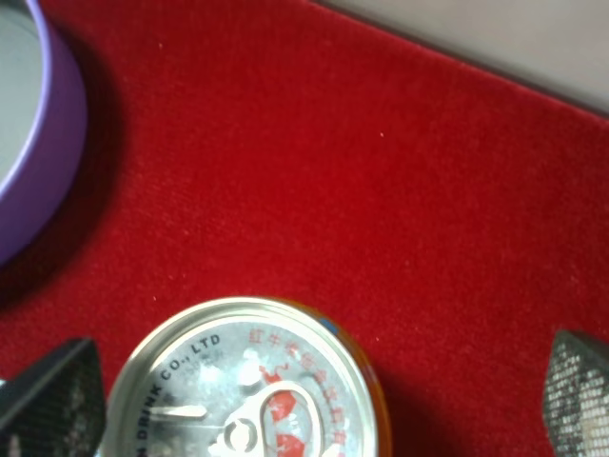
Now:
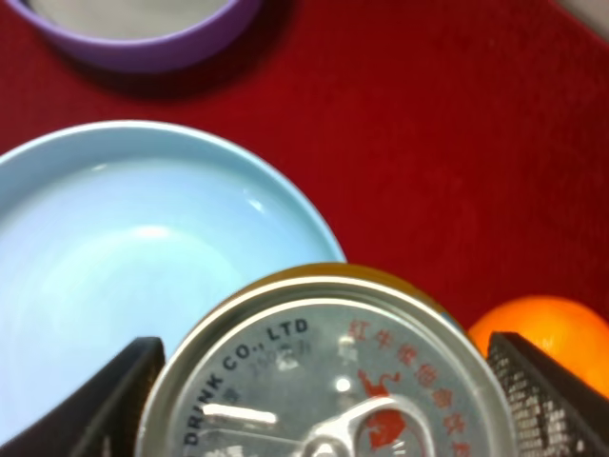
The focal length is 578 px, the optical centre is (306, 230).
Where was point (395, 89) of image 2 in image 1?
[266, 235]
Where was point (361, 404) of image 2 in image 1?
moved
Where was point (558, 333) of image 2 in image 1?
out of view
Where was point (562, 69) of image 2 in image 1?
[485, 152]
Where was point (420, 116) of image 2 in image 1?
[305, 262]
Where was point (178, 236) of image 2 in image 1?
out of view
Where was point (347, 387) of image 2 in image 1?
moved
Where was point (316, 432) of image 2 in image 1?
moved
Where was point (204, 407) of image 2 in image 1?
moved
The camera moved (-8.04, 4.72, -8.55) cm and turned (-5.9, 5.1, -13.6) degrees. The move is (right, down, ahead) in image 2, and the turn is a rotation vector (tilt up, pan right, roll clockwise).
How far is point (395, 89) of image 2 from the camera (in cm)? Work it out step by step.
Match in image 1: (266, 235)
Lens distortion: small
With the camera's turn undone = (266, 235) rotated by (5.9, -5.1, 13.6) degrees = (221, 160)
Disparity in x = 221 - 395 = -174 px
Pixels from centre = 221 - 306 = -85 px
Depth = (focal length · move right - pixels from centre · move ahead) / disparity = (578 · (-8.04) - (-85) · (-8.55)) / (-174) = (-4647.12 - 726.75) / (-174) = -5373.87 / (-174) = 30.9 cm
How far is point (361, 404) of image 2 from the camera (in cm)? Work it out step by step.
Match in image 1: it moved, so can't triangulate
Depth by eye ≈ 9.8 cm
